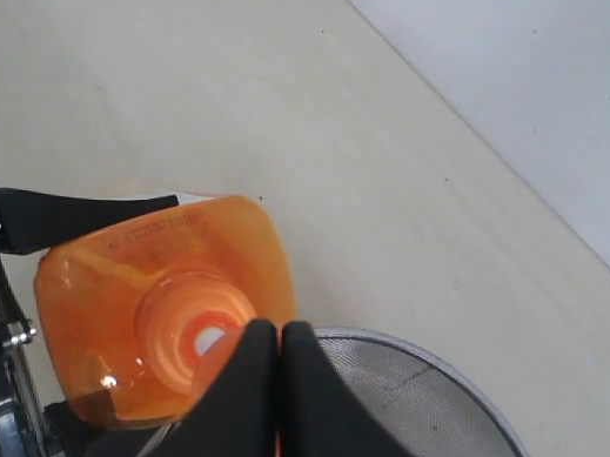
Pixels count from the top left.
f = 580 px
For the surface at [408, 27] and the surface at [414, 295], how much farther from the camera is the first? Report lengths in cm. 7.3
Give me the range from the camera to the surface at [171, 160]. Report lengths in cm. 41.3
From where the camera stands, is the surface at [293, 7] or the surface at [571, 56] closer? surface at [571, 56]
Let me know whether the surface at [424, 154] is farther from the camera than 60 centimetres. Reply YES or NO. NO.
